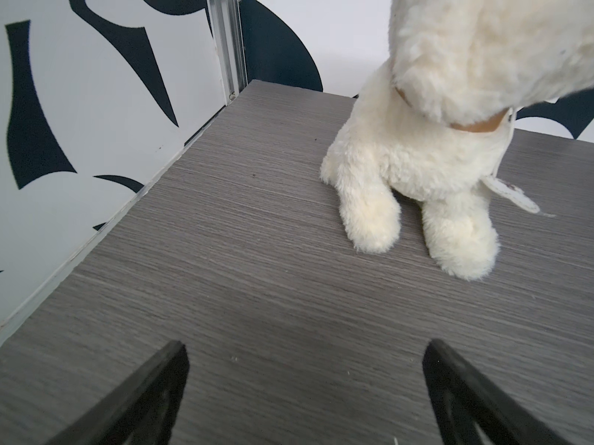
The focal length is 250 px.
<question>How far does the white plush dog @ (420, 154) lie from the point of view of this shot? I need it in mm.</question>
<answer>158 millimetres</answer>
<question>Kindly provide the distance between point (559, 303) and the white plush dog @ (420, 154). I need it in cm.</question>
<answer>16.1 centimetres</answer>
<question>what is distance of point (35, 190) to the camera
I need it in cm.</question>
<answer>21.5 centimetres</answer>
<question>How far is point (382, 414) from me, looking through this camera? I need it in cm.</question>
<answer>14.4 centimetres</answer>
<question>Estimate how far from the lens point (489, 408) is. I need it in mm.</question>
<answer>65 millimetres</answer>
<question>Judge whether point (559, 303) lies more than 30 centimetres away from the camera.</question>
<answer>no</answer>
